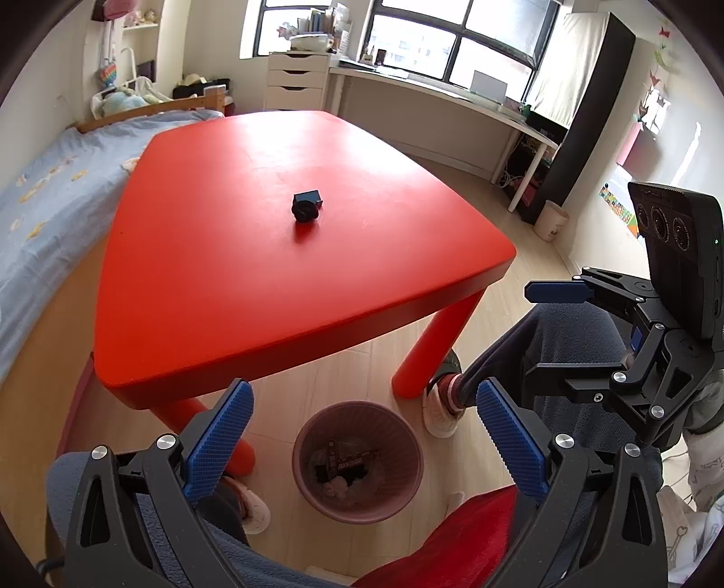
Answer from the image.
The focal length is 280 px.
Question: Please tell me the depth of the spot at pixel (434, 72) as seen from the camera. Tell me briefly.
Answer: About 1.54m from the camera.

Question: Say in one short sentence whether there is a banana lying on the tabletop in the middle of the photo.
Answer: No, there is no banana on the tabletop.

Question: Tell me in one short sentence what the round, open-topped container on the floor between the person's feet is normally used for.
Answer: It is normally used for holding trash.

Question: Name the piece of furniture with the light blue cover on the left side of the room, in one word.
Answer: Bed

